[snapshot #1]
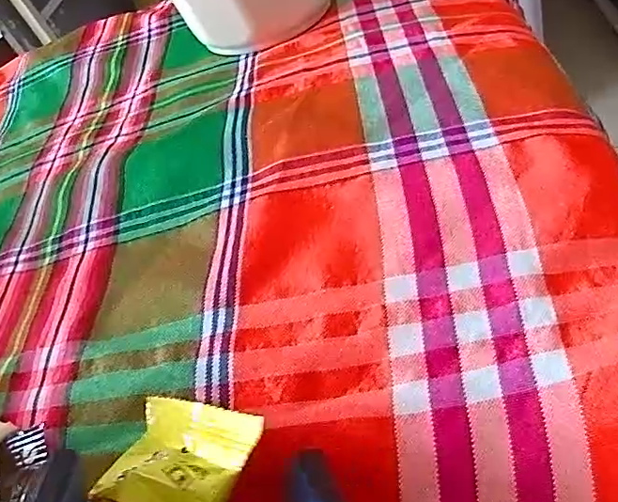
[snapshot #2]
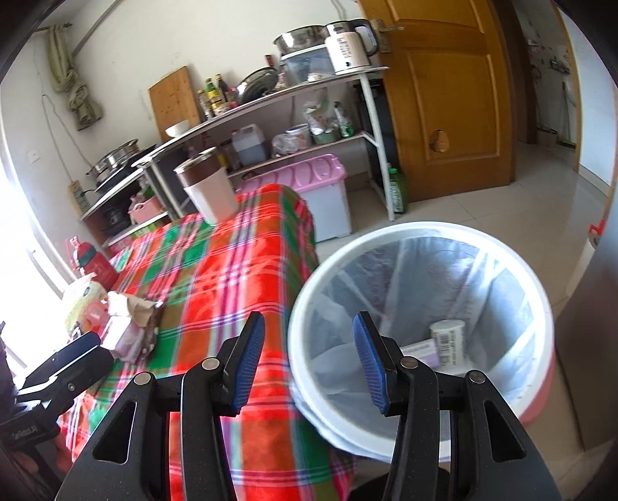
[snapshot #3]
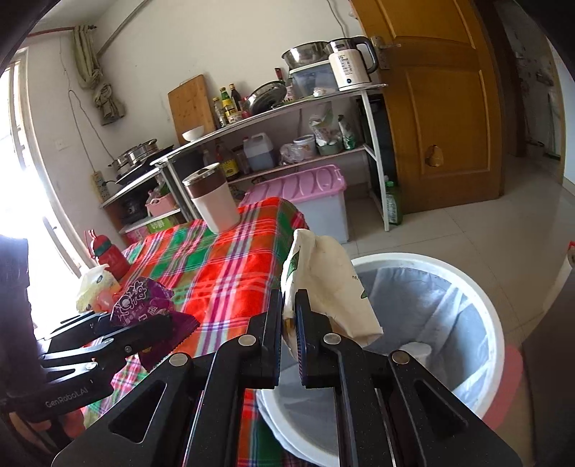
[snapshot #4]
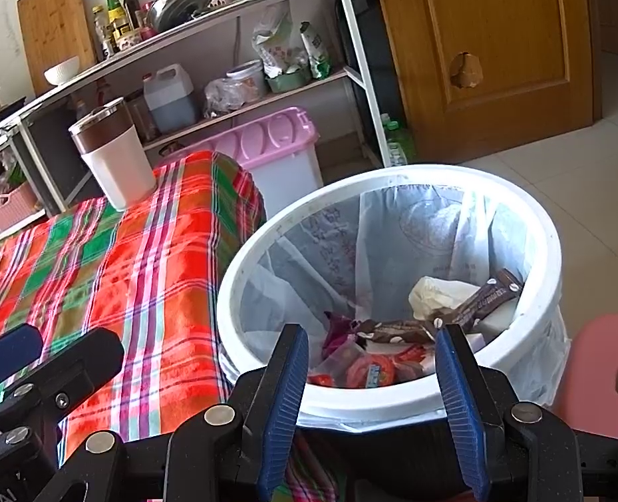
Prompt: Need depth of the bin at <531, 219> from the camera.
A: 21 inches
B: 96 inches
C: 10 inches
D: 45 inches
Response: C

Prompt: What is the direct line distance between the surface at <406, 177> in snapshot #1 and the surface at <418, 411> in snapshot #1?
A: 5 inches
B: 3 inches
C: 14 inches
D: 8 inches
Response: B

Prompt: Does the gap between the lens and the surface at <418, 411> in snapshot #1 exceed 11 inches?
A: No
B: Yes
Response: A

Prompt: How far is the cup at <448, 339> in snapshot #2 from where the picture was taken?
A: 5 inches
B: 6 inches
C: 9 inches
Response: C

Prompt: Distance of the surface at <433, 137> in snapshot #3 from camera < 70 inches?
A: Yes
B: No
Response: A

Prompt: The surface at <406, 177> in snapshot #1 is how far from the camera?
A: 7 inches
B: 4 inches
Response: A

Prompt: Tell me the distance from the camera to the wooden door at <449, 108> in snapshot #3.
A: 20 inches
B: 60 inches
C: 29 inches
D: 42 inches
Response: C

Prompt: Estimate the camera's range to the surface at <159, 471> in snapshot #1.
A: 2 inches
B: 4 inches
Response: B

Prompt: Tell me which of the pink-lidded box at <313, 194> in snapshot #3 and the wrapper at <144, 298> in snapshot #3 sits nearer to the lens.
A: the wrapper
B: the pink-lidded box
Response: A

